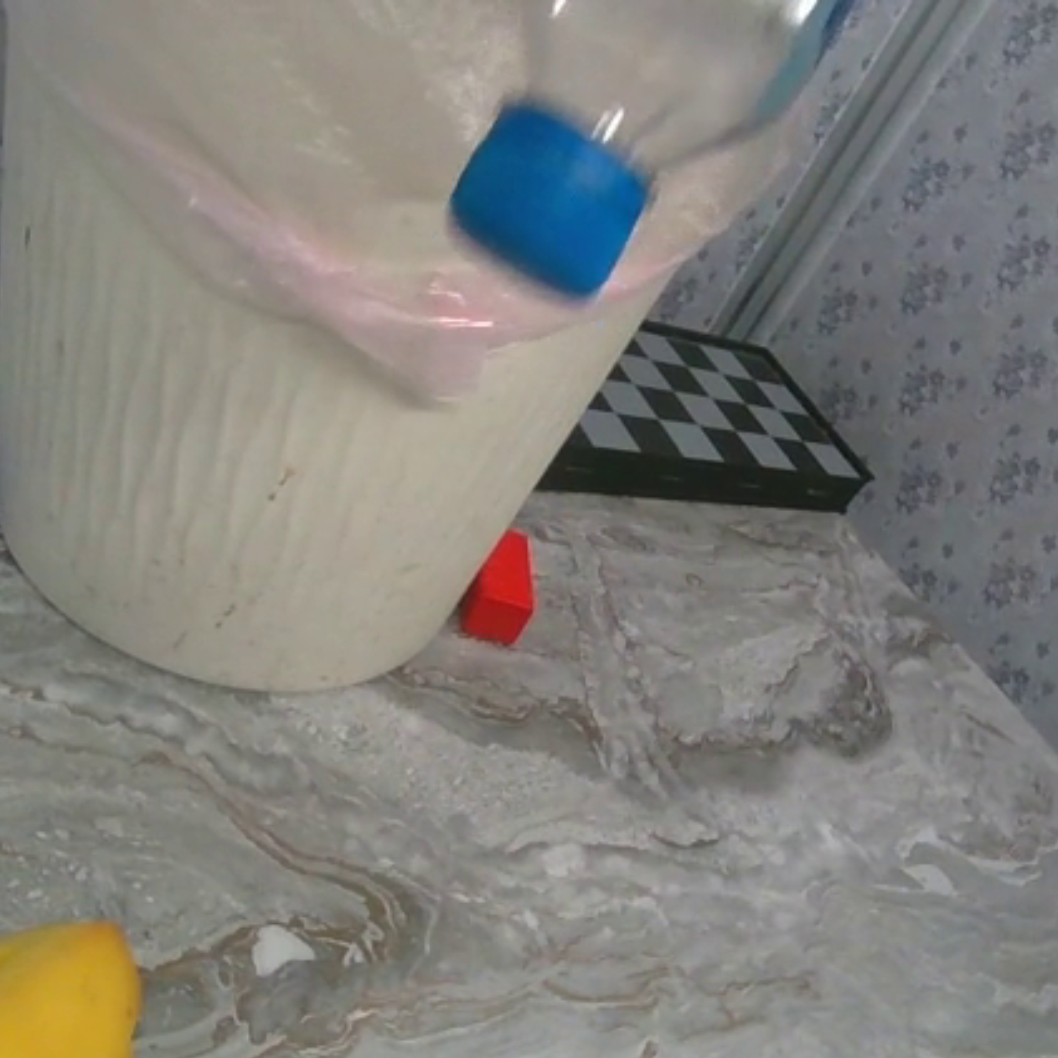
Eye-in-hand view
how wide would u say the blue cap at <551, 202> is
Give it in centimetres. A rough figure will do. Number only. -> 3
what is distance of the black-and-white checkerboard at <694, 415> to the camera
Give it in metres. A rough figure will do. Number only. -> 0.74
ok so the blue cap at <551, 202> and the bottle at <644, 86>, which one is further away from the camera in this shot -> bottle
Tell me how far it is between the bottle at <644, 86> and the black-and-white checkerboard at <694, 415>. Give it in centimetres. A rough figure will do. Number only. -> 48
